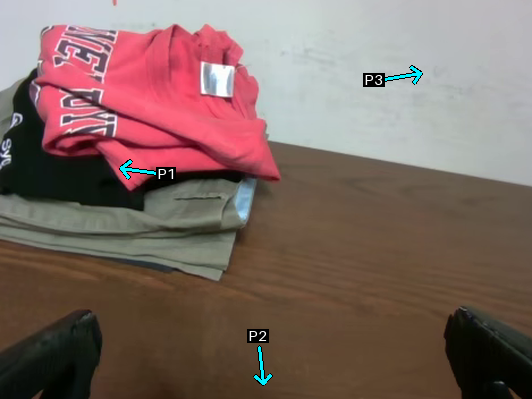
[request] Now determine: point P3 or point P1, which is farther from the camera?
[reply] Point P3.
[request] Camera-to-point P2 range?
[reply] 25.7 centimeters.
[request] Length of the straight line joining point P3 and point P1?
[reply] 45.7 centimeters.
